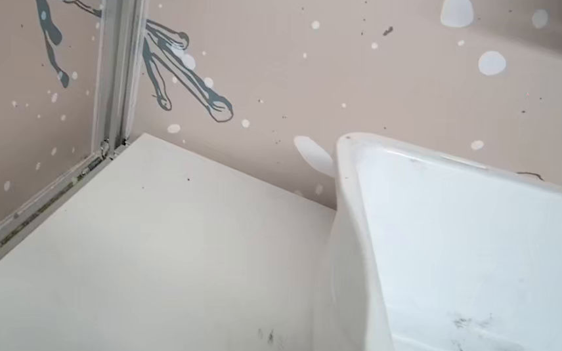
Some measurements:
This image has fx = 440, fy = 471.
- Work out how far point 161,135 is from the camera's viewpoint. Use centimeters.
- 59.5 cm
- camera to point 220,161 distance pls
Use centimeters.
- 59.6 cm
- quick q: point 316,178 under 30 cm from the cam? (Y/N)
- N
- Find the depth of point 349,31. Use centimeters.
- 50.3 cm
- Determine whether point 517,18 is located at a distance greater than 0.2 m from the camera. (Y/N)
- Y
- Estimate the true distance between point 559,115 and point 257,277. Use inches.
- 13.2 in
